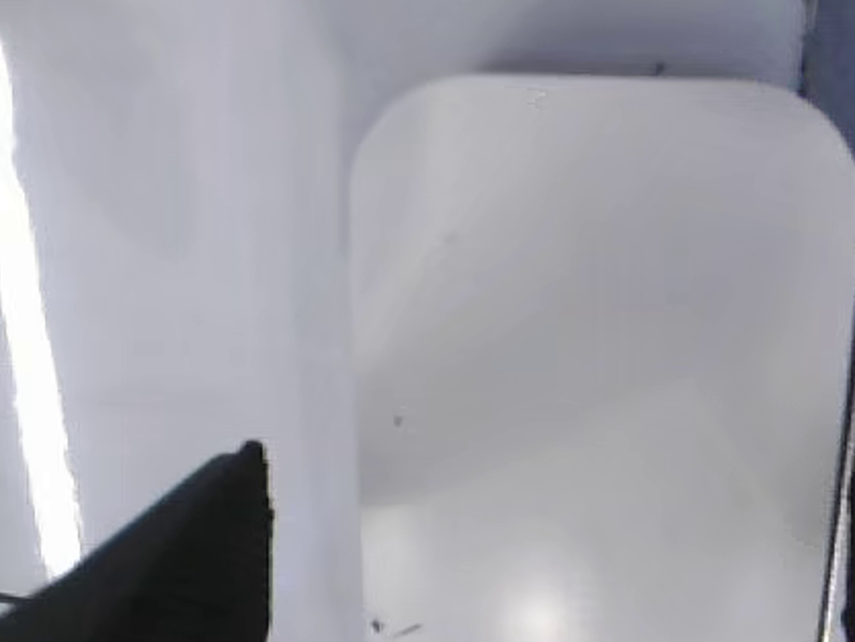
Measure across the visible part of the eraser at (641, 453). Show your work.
Actual size ≈ 5.9 cm
Edges: (359, 453), (837, 453)
Size in pixels = 837 − 359 = 478 px
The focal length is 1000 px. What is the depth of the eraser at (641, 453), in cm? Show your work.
Depth = focal length × actual size ÷ size in pixels = 1000 × 5.9 ÷ 478 = 12.3 cm
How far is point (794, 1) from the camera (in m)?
0.135
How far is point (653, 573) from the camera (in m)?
0.129
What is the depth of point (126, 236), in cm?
15.3
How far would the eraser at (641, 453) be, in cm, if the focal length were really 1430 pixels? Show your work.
Depth = focal length × actual size ÷ size in pixels = 1430 × 5.9 ÷ 478 = 17.7 cm
